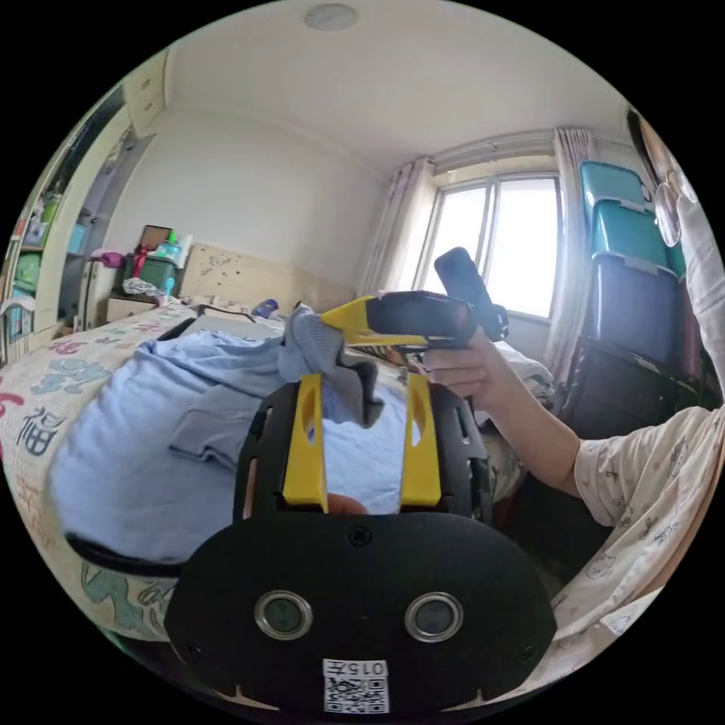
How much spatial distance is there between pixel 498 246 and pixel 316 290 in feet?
6.442

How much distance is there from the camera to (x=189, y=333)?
541mm

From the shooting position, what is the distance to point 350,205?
7.202ft

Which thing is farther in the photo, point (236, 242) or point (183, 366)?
point (236, 242)

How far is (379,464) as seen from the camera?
8.64 inches

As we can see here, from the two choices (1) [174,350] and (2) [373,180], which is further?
(2) [373,180]

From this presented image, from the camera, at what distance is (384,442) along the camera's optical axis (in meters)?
0.270

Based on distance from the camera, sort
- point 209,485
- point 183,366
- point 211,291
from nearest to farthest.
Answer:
point 209,485, point 183,366, point 211,291

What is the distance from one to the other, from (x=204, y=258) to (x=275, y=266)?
0.768m

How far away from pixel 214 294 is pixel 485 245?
2.629m

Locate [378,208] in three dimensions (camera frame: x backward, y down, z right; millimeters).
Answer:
(-2329, -2122, 164)

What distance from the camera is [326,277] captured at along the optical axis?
2379 mm

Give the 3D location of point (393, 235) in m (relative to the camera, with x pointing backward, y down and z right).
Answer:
(-2.001, -1.441, 0.286)

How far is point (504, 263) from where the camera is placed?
147.0cm

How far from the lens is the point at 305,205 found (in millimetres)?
1947

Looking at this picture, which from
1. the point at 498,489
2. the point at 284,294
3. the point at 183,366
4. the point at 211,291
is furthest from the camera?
the point at 284,294

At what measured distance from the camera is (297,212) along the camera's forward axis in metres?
1.938

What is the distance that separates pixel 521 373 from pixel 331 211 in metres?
2.650

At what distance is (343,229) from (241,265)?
4.227ft

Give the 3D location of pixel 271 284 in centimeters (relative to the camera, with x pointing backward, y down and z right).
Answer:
(-203.3, -91.4, -101.1)

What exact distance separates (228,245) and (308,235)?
0.897m

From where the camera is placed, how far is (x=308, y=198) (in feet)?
6.325

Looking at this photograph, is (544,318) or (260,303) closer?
(544,318)
